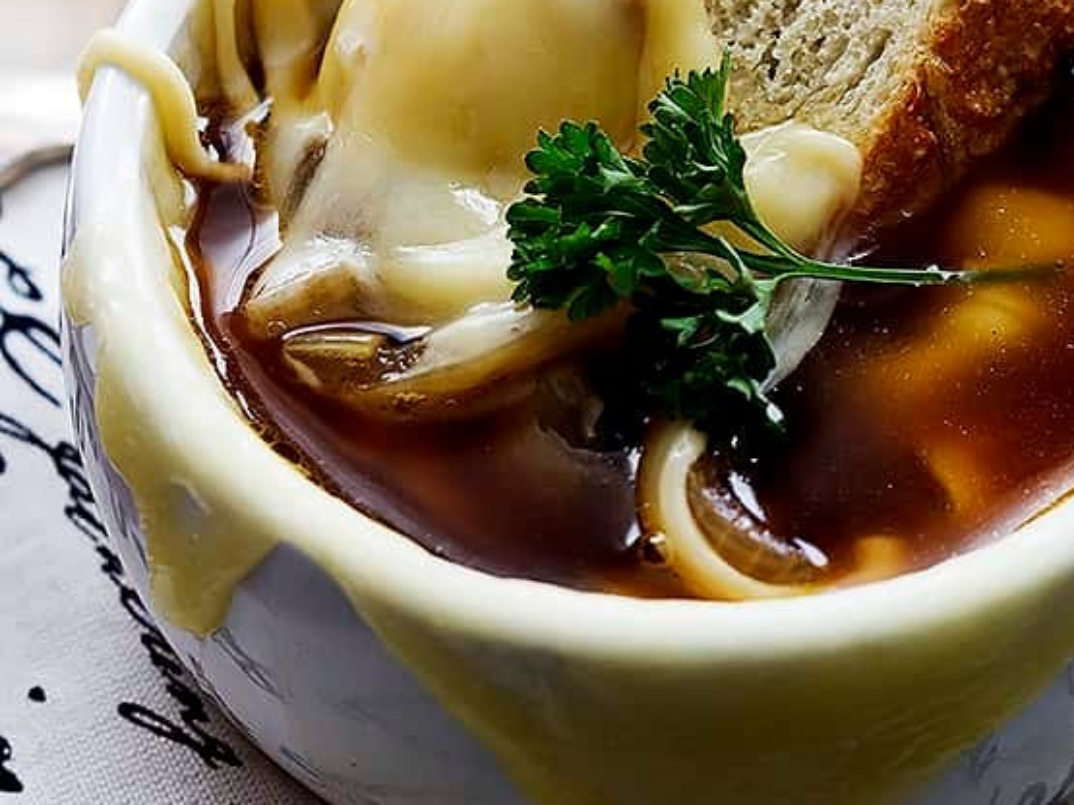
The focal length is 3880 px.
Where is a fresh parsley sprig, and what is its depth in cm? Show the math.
Pixel: (674, 252)
Edge pixels: (538, 142), (780, 415)
Span in the image = √((780 - 538)² + (415 - 142)²) = 365 px
Real span ≈ 3.4 cm
Distance = focal length × real span / span in the image = 3880 × 3.4 / 365 = 36.1 cm
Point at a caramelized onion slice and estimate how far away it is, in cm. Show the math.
Pixel: (713, 527)
Edge pixels: (641, 455), (782, 596)
Span in the image = √((782 - 641)² + (596 - 455)²) = 199 px
Real span ≈ 1.8 cm
Distance = focal length × real span / span in the image = 3880 × 1.8 / 199 = 35.1 cm
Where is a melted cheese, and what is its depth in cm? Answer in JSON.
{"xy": [457, 53], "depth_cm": 37.1}
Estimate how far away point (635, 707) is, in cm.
32.9
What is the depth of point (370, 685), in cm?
33.9
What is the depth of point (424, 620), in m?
0.332
